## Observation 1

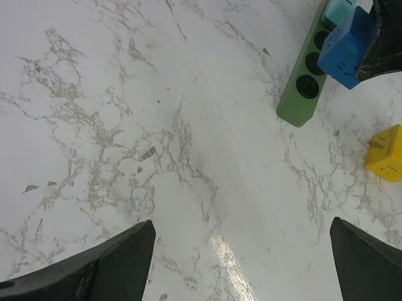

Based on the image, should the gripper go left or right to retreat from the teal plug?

left

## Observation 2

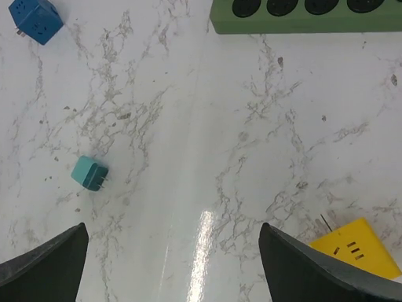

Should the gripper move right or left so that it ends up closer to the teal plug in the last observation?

left

